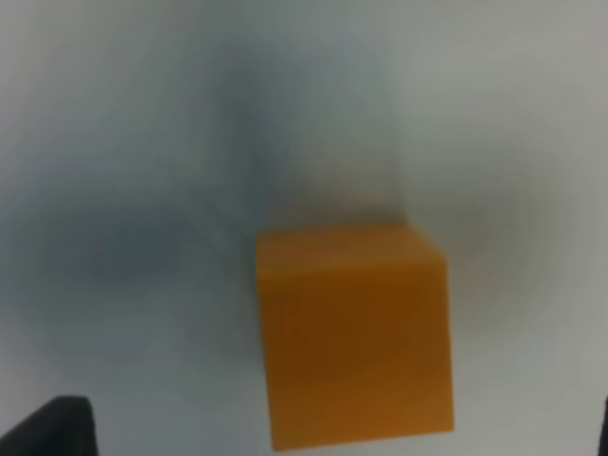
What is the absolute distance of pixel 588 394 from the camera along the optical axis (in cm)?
20.2

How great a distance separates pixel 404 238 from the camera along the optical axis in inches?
6.96

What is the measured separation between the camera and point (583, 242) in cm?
19.3

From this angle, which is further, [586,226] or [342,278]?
[586,226]

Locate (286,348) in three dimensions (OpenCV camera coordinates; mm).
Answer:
(-4, 26, 156)

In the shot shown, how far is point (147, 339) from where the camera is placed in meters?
0.189

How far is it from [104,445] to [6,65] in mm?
100

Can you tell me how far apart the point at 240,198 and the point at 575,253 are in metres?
0.092

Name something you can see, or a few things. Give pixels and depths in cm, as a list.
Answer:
- cube [354, 335]: 15.8 cm

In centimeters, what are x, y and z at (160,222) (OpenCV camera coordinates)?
(-3.6, -0.1, 18.3)

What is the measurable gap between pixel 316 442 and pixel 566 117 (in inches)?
4.10

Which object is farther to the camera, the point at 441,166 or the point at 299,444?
the point at 441,166

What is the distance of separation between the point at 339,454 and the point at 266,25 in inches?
4.59

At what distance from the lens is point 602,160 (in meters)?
0.189

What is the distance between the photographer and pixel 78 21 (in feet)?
0.565

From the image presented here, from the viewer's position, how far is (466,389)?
0.199 m

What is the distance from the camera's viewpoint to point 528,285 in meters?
0.194
